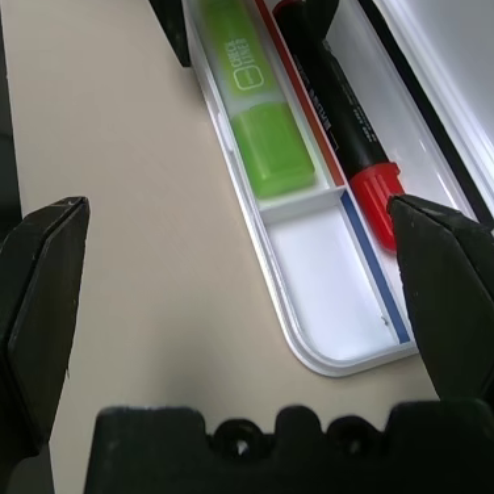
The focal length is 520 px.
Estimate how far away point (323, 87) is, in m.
0.215
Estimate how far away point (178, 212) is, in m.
0.209
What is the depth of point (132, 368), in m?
0.184
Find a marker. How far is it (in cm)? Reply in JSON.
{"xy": [363, 159], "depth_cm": 19.9}
